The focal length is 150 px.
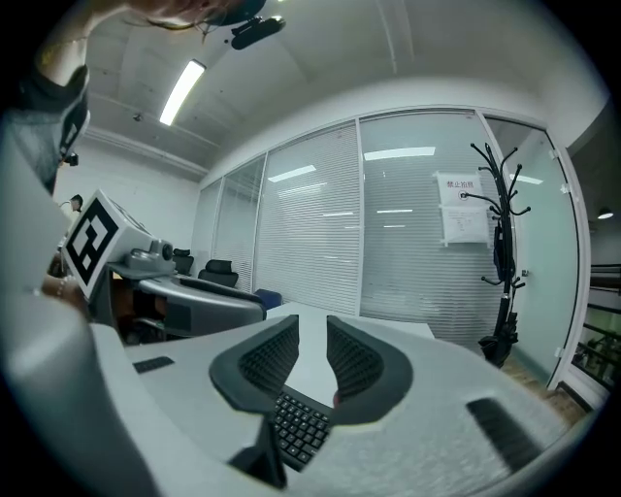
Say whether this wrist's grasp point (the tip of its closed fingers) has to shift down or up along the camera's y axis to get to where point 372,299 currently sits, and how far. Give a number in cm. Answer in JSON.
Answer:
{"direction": "down", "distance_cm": 32.5}

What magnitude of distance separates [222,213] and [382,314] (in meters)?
2.39

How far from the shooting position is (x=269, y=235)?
55.70 inches

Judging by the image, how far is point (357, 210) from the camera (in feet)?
3.32

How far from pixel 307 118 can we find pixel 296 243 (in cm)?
144.7

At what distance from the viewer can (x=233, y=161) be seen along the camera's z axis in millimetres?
2109

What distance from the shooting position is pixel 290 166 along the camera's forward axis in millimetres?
1403

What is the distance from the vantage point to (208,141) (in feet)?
7.43

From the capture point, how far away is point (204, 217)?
2.42 metres

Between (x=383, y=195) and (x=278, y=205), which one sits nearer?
(x=383, y=195)

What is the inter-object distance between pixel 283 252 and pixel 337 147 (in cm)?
107.6

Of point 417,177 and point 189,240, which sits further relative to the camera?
point 189,240

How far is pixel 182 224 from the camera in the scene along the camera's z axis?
2.55 meters

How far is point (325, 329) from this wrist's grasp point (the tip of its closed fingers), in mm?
728

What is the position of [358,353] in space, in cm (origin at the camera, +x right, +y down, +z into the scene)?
(2.6, 6.2, 6.7)

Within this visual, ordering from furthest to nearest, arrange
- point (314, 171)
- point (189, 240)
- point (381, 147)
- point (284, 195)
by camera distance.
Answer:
point (189, 240), point (284, 195), point (314, 171), point (381, 147)

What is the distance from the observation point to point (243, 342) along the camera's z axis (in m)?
0.07

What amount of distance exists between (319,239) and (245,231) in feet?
3.23

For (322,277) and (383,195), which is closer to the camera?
(383,195)

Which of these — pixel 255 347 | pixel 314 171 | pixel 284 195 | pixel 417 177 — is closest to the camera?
pixel 255 347

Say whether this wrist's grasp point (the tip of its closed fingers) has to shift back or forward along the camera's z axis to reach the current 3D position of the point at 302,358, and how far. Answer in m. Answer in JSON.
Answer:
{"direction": "forward", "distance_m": 0.345}

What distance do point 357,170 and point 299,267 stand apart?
914mm

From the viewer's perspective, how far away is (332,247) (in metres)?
1.07

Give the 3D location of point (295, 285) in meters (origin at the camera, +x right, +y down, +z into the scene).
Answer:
(-0.130, 0.365, 1.192)

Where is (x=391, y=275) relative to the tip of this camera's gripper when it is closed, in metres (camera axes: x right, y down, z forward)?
(0.524, 0.155, 0.743)

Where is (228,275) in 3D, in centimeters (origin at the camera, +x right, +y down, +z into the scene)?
(-95.7, 37.8, 153.5)

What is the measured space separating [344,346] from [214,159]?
3.88m
